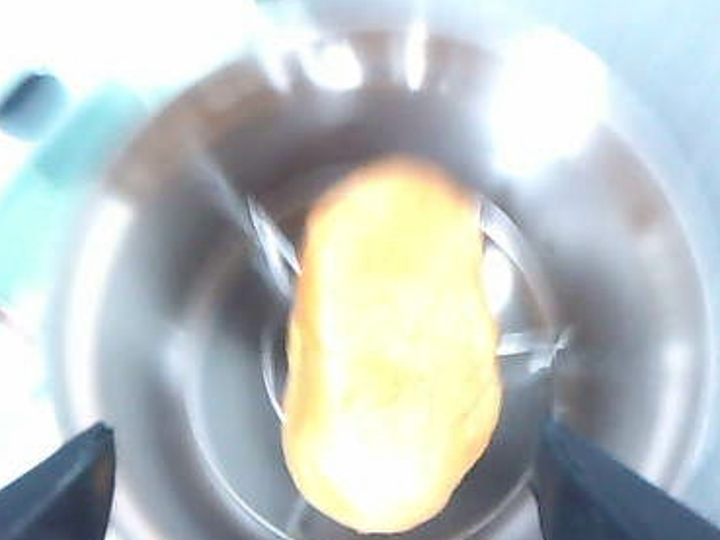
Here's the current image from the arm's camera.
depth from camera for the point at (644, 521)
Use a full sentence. The depth of the point at (644, 521) is 0.093 meters.
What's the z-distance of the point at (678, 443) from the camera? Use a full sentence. The z-distance from the camera to the point at (678, 443) is 0.204 meters.
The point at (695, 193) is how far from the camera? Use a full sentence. The camera sees the point at (695, 193) at a depth of 0.358 meters.
